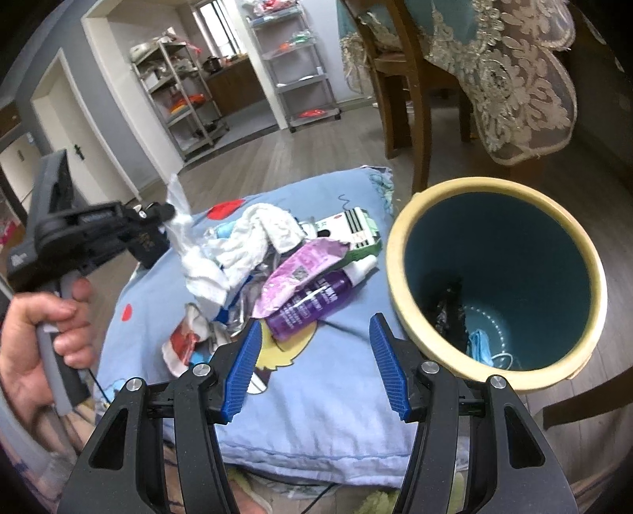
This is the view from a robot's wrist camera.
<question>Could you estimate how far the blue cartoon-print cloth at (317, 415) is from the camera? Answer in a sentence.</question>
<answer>In this image, the depth of the blue cartoon-print cloth at (317, 415) is roughly 0.173 m.</answer>
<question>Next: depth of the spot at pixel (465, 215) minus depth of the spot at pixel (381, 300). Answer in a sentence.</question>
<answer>The spot at pixel (465, 215) is farther from the camera than the spot at pixel (381, 300) by 0.052 m.</answer>
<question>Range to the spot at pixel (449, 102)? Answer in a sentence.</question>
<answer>In camera coordinates, the spot at pixel (449, 102) has a depth of 1.157 m.</answer>
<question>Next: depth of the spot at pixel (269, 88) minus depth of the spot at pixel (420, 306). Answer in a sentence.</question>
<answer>Compared with the spot at pixel (420, 306), the spot at pixel (269, 88) is farther from the lens by 0.986 m.</answer>
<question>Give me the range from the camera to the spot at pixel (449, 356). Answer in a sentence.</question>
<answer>The z-distance from the camera to the spot at pixel (449, 356) is 0.147 m.</answer>
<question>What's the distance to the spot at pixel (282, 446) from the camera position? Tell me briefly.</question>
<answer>The depth of the spot at pixel (282, 446) is 0.160 m.</answer>
